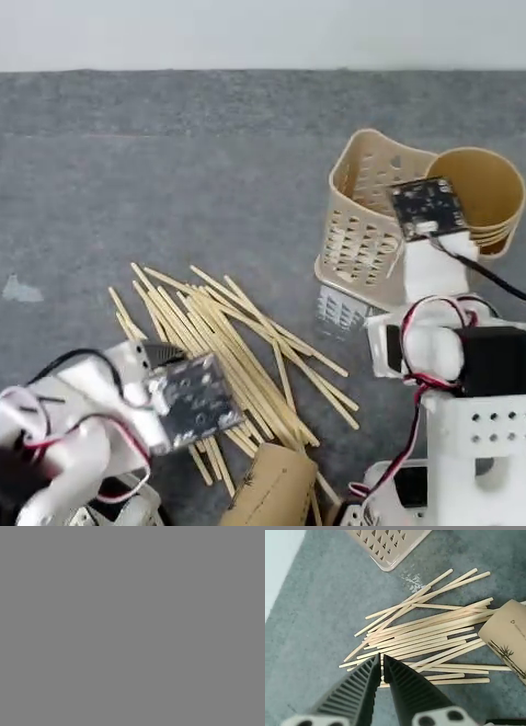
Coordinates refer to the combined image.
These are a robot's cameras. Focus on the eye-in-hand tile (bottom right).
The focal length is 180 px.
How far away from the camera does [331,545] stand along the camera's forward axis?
0.41m

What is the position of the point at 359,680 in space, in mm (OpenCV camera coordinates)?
(-20, 29, 102)

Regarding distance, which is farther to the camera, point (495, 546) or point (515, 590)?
point (495, 546)

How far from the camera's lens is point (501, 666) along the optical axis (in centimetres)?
23.1

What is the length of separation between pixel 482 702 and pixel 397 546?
0.835 ft

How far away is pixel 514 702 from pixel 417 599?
0.19 meters

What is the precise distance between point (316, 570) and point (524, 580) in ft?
1.30

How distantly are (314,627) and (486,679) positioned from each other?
0.33m

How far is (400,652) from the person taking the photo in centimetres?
28.8

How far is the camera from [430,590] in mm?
293

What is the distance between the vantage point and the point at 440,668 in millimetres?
260

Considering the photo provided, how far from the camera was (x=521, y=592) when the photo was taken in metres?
0.24

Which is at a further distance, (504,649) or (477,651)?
(477,651)

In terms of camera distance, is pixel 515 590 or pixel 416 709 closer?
pixel 416 709

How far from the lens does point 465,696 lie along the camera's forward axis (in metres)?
0.24

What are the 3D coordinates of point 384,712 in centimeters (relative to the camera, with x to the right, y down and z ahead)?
(-1.6, 13.0, 28.5)

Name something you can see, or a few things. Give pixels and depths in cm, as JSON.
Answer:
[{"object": "beige slotted basket", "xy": [387, 546], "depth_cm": 28.3}]

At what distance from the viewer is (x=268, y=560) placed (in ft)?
1.40
